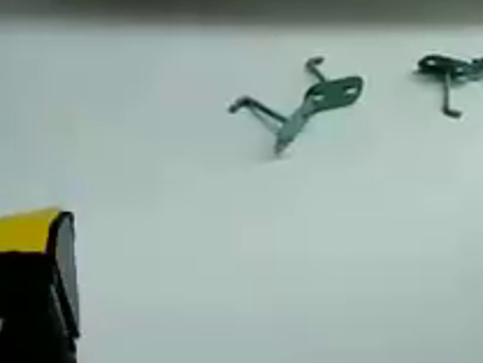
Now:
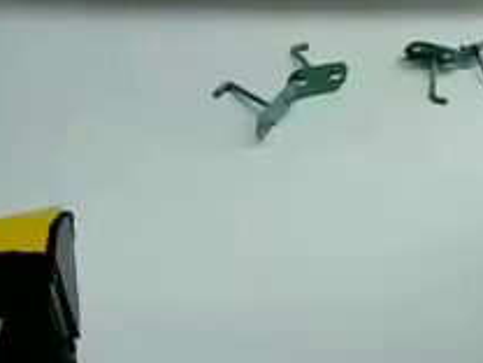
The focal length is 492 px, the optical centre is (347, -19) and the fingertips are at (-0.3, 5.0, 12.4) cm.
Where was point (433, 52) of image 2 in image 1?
[446, 65]
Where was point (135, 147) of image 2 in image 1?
[149, 162]
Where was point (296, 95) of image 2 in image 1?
[313, 109]
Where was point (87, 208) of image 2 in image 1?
[93, 218]
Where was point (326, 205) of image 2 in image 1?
[343, 220]
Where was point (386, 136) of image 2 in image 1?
[399, 149]
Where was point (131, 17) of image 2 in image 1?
[143, 30]
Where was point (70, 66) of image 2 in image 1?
[82, 79]
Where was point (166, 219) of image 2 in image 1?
[181, 234]
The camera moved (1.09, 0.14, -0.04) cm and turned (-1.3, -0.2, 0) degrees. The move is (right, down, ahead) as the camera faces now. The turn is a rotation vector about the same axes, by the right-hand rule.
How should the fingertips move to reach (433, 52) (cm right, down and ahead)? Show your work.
Same point in image 1: (446, 65)
Lens distortion: too large to triangulate
Estimated depth ≈ 37.4 cm
Right of the camera = (x - centre x) * depth / focal length = (433 - 347) * 37.4 / 492 = 6.5 cm
Down from the camera = (y - centre y) * depth / focal length = (52 - (-19)) * 37.4 / 492 = 5.4 cm
From the fingertips = (right, down, depth) - fingertips = (6.5, 5.4, 37.4) - (-0.3, 5.0, 12.4) = (6.8, 0.4, 25.0) cm
Between the fingers? no
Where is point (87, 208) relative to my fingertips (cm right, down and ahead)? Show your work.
Same point in image 1: (93, 218)
Lens distortion: too large to triangulate
Estimated depth ≈ 21.0 cm
Right of the camera ≈ -13.6 cm
Down from the camera ≈ 11.8 cm
From the fingertips = (right, down, depth) - fingertips = (-13.6, 11.8, 21.0) - (-0.3, 5.0, 12.4) = (-13.3, 6.8, 8.6) cm
Between the fingers? no
